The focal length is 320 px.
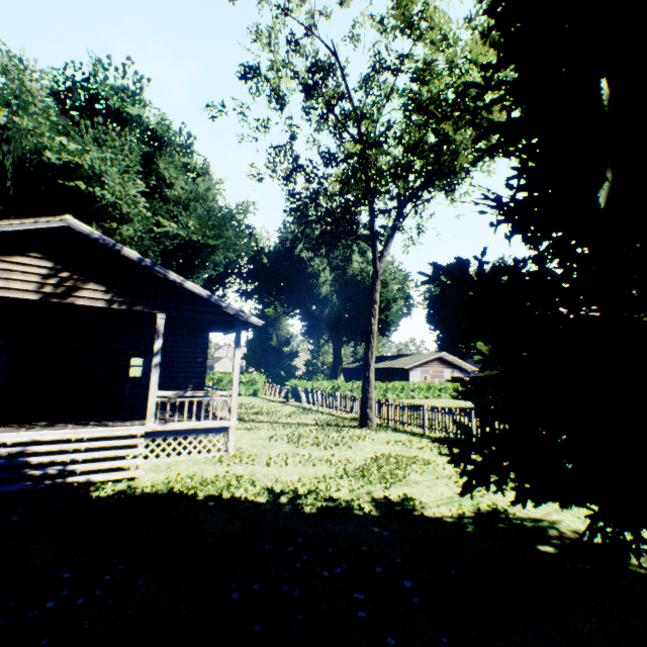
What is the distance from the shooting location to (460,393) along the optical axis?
178 inches

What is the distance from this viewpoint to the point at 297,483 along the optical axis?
27.1 feet

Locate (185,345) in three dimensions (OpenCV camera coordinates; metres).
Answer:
(-6.42, 1.01, 15.05)

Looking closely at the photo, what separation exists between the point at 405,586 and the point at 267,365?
203 feet

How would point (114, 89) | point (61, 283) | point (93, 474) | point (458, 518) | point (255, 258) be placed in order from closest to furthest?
point (458, 518) → point (93, 474) → point (61, 283) → point (114, 89) → point (255, 258)

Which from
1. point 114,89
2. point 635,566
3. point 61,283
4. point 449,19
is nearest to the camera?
point 635,566

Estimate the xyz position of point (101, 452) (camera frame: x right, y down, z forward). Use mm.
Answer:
(-5793, 3365, 8445)

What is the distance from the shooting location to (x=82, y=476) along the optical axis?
7.76 meters

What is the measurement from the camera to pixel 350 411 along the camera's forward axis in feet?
68.3

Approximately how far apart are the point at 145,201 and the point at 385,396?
94.4 feet

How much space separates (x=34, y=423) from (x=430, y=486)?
11817 mm

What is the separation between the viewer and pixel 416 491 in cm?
797

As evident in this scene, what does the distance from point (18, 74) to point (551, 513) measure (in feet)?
117

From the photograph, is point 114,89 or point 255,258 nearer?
point 114,89

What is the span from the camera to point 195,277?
31.9 metres

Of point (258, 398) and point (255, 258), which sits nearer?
point (258, 398)

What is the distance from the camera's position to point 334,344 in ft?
161

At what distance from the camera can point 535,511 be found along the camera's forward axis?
7.06 meters

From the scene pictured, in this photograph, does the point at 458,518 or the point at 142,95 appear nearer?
the point at 458,518

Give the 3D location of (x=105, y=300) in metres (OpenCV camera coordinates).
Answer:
(-6.32, -0.66, 9.38)

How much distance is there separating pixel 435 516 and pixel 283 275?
128ft

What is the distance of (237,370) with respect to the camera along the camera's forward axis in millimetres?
11195

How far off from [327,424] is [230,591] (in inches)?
524
